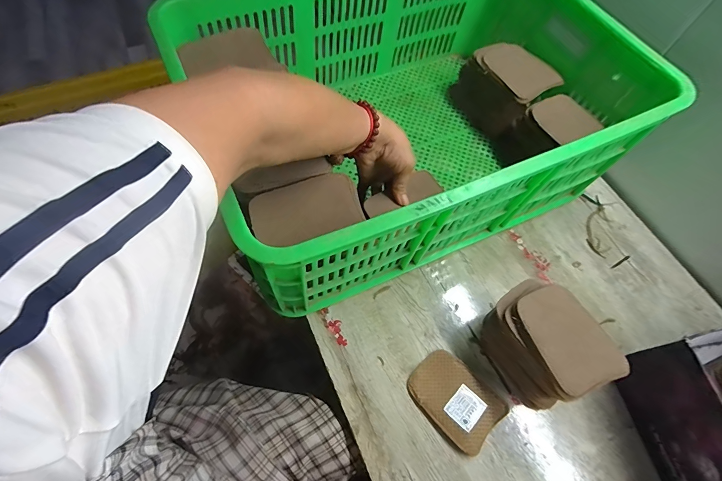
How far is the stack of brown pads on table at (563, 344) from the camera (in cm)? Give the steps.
Edge pixels: (511, 288), (590, 393)
Actual span ≈ 16.9 cm
Apparent span = √((590 − 511)² + (393 − 288)²) = 131 px
Focal length ≈ 340 px
Distance from the camera = focal length × actual span / apparent span = 340 × 16.9 / 131 = 43.9 cm
